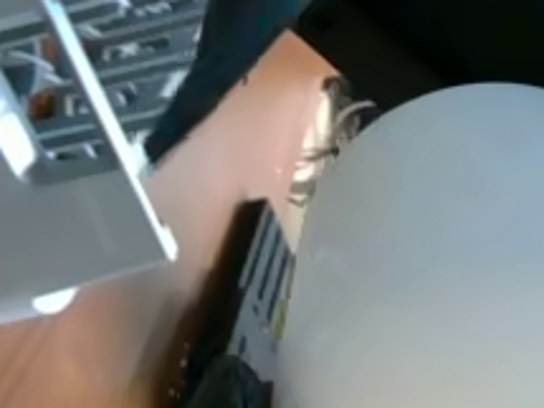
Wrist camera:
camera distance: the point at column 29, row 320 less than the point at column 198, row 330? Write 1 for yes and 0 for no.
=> 1
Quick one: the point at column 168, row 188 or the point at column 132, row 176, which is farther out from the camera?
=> The point at column 168, row 188
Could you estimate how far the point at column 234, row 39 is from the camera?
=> 0.125 metres
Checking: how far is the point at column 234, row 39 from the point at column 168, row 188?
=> 0.419 metres
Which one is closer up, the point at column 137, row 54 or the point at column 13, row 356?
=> The point at column 13, row 356
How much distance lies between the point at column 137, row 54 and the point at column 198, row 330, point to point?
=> 0.197 metres
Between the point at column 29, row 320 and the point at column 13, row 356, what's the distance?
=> 0.019 metres
